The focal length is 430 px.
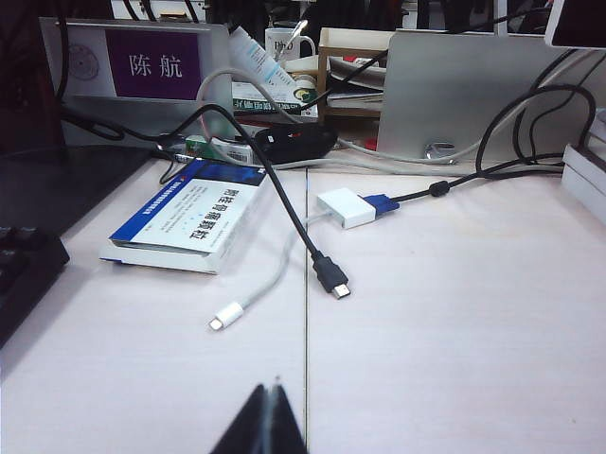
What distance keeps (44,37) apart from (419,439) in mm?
585

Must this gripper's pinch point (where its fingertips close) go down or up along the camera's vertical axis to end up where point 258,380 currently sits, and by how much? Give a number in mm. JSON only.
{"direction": "down", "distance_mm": 61}

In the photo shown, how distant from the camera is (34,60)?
0.522 m

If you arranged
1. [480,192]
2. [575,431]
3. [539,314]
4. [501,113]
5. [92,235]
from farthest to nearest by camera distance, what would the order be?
[480,192]
[501,113]
[92,235]
[539,314]
[575,431]

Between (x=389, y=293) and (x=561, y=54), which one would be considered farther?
(x=561, y=54)

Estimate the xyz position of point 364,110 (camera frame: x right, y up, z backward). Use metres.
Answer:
(0.079, 0.177, -0.645)

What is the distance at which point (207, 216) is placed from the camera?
0.412 m

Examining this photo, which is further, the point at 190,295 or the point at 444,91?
the point at 444,91

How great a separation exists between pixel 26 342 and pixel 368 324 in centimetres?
24.5

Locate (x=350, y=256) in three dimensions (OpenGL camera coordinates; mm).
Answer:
(37, -27, -402)

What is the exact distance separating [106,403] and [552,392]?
0.921 ft

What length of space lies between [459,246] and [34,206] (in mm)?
428

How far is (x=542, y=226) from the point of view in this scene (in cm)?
46.2

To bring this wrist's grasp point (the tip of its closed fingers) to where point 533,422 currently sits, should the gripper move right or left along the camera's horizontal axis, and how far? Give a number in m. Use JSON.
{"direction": "right", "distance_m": 0.142}

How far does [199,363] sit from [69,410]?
79 millimetres

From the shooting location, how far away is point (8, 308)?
0.982ft

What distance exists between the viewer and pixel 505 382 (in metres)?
0.283

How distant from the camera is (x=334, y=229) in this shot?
44.4 cm

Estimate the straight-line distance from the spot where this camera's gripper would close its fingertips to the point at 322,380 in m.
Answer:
0.197

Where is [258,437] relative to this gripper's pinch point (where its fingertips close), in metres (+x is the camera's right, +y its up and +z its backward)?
(-0.001, -0.002, 0.013)

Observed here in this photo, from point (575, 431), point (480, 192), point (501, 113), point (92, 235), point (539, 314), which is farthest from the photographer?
point (480, 192)

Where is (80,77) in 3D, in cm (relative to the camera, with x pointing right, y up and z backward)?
(-28.9, 19.0, -54.4)

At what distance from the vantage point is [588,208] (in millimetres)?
499

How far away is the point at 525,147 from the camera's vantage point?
583 millimetres

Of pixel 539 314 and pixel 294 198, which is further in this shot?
pixel 294 198

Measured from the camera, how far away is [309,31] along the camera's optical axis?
3.209 ft
